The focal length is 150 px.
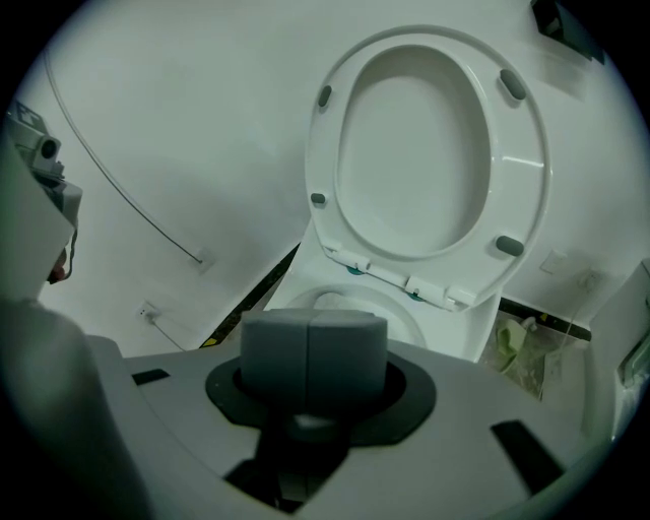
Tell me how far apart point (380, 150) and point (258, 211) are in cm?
69.0

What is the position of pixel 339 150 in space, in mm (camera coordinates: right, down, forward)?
(25, -183, 232)

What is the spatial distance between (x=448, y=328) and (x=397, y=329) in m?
0.11

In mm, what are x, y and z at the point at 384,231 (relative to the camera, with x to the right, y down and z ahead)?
(106, -47, 262)

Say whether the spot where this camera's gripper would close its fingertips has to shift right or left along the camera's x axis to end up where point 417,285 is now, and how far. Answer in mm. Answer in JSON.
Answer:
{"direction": "right", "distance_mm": 169}

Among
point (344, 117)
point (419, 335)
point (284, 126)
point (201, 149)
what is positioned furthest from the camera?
point (284, 126)

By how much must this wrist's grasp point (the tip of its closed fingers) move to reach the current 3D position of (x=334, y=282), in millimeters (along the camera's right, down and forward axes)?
(29, 5, 238)

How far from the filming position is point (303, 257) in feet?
1.24

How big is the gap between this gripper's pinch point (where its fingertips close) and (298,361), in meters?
0.05

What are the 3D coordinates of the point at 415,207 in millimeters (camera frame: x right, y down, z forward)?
(146, -80, 219)

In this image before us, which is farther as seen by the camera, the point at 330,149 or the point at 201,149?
the point at 201,149

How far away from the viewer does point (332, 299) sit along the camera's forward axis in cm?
37.1

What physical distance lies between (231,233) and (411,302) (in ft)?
2.46

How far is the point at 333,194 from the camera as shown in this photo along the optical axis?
0.919 feet

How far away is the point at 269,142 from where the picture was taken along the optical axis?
667 millimetres

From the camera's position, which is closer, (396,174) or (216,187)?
(396,174)

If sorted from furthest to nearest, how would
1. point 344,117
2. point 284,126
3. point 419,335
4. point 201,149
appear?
point 284,126 > point 201,149 > point 419,335 > point 344,117

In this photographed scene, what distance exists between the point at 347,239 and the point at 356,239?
0.02 m

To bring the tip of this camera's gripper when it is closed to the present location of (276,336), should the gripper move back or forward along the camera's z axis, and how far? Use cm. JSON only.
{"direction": "back", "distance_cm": 4.9}

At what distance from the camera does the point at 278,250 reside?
2.988 feet

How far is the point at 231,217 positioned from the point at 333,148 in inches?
23.77

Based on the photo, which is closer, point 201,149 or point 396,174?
point 396,174

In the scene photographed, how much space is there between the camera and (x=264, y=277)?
34.14 inches

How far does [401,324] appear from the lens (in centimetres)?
29.4

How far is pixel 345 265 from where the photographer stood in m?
0.35

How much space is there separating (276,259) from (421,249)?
82.5cm

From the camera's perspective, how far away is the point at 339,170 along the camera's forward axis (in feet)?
0.82
